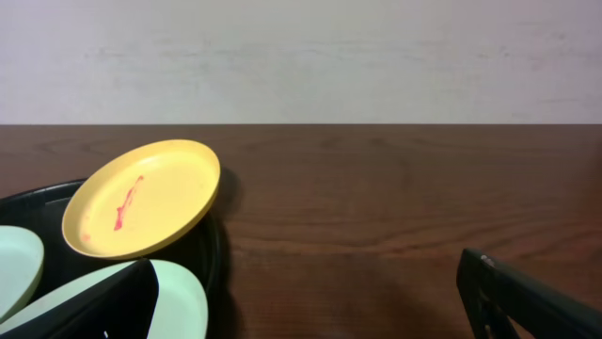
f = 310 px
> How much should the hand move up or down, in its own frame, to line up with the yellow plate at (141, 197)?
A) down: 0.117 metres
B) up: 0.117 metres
A
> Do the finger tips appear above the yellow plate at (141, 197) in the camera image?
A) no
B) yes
A
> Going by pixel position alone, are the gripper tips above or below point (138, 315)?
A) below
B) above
B
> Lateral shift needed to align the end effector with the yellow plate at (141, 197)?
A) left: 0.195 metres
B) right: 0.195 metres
A
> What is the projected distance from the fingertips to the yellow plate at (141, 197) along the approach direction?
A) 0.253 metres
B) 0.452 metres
A
